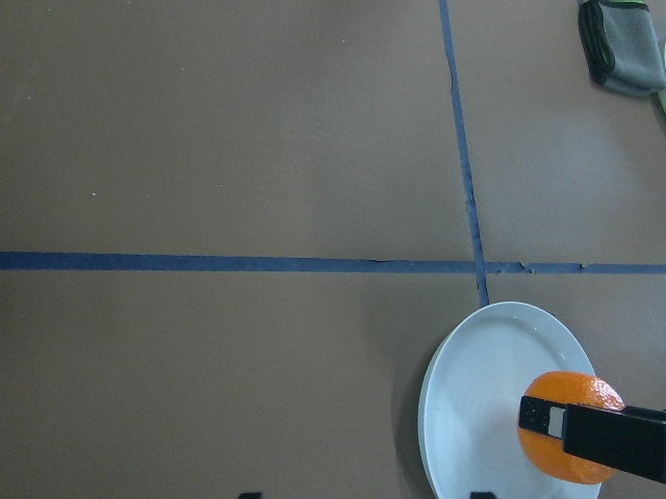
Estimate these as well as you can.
Query: Is it the case that pixel column 618, row 217 is closer to the camera than pixel column 220, row 322? Yes or no?
Result: No
Query: What is the distance between the camera and pixel column 30, row 218 (millimeters)? A rough figure will do.
Result: 270
Query: From where this photo was taken, how far away is pixel column 134, row 309 (millimeters)? A rough figure will do.
Result: 284
Query: Is pixel column 91, row 142 in excess of 200mm from the lens? Yes or no?
Result: Yes
Query: how much further back is pixel column 548, row 408 compared to pixel column 62, row 227
Answer in millimeters. A rough figure will do.
Result: 47
Query: Compute the norm of the vector from pixel column 91, row 142 to pixel column 618, row 217. Answer in millimeters. A rough figure will do.
Result: 497
Query: what's the real distance pixel column 220, row 322 to pixel column 134, row 309
Answer in millimeters. A rough figure will do.
Result: 51
